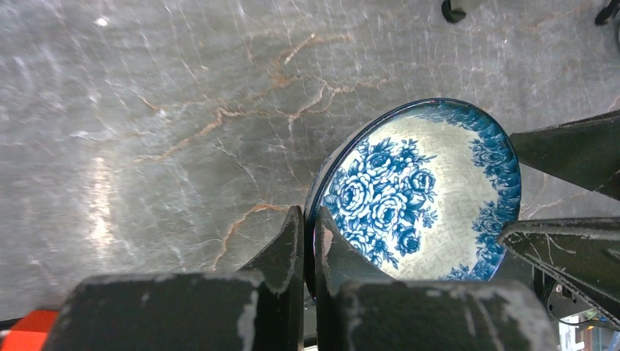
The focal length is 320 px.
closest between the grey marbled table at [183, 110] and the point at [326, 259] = point at [326, 259]
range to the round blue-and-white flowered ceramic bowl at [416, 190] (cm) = 17
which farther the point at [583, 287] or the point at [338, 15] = point at [338, 15]
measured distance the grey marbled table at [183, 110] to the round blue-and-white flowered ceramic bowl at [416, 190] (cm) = 15
